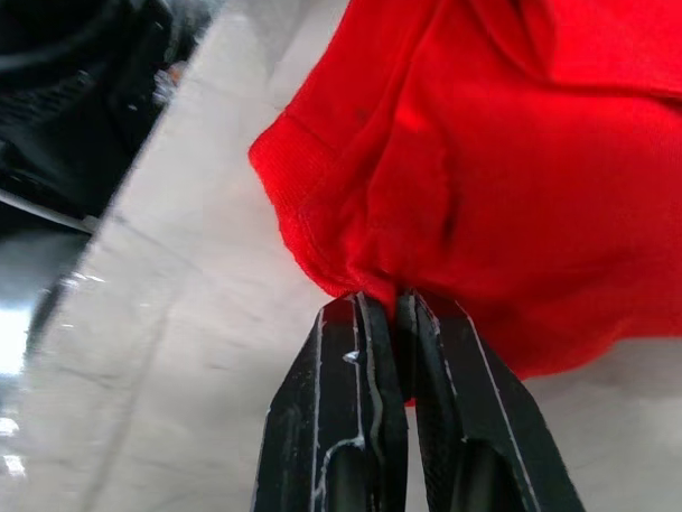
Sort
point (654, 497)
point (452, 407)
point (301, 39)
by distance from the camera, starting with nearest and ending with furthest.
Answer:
point (452, 407)
point (654, 497)
point (301, 39)

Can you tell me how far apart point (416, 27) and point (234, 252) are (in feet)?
0.251

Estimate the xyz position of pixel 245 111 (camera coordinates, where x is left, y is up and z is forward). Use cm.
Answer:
(2.6, 4.0, 12.0)

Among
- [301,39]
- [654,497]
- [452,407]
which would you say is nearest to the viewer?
[452,407]

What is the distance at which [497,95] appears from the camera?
4.20 inches

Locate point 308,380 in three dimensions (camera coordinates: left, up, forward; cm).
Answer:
(0.5, -1.9, 6.5)

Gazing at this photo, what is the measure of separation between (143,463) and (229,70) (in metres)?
0.102

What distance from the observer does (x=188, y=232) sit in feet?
0.353

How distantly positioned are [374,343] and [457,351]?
0.54 inches

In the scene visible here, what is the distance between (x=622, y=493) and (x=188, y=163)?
0.126m

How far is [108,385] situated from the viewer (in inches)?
3.60

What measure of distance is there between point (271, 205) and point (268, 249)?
0.035 feet

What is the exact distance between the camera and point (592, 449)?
3.67 inches

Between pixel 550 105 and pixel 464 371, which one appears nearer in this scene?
pixel 464 371

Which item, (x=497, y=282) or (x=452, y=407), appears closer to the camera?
(x=452, y=407)

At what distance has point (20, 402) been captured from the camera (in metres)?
0.086

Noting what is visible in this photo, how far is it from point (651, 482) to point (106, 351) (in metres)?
0.121

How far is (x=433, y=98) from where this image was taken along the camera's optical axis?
0.108 metres

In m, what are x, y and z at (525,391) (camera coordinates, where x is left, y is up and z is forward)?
(-0.028, -0.020, 0.065)

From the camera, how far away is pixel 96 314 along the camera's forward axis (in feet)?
0.320

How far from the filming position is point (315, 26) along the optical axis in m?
0.131

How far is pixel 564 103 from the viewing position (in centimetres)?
10.6
